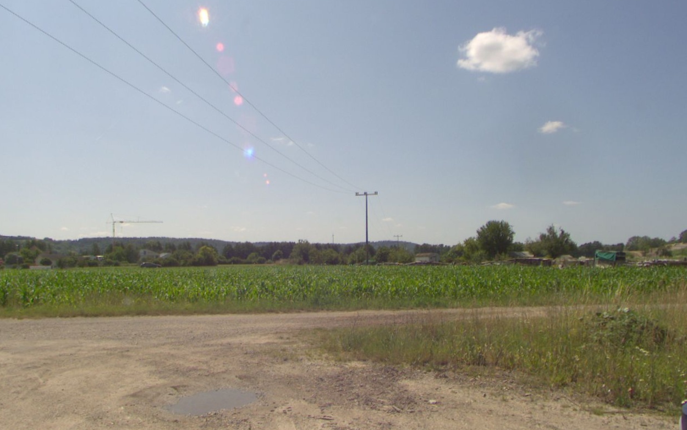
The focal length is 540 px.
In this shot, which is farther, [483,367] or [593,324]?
[593,324]

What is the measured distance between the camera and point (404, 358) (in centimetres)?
790

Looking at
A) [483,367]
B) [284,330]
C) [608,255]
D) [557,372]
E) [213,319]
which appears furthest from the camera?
[608,255]

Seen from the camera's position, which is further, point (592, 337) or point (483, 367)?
point (592, 337)

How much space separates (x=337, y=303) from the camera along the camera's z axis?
1634 cm

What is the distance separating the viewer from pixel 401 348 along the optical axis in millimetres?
8217

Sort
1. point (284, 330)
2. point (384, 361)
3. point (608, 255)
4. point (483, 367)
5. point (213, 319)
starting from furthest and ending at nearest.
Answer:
point (608, 255)
point (213, 319)
point (284, 330)
point (384, 361)
point (483, 367)

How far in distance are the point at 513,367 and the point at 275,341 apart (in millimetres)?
4784

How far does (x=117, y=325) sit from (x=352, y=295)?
8.21 metres

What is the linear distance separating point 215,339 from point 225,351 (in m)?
1.56

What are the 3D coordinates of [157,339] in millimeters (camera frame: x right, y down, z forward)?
(-3667, 2358, 10213)

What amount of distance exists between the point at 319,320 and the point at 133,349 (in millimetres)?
5418

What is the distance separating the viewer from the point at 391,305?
52.9 ft

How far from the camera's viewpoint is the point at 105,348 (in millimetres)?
8988

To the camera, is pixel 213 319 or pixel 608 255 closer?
pixel 213 319

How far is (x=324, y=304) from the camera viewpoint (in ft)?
52.4

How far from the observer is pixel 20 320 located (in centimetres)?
1327

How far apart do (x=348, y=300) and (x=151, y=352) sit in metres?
8.73

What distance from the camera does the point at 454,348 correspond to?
311 inches

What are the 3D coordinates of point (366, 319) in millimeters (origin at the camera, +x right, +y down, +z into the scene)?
(562, 2553, 13646)

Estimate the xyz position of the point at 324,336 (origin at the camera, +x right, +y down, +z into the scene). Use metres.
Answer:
(-0.37, 2.27, 10.35)

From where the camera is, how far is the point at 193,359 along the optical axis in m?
8.13

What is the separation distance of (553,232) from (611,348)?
79.2m
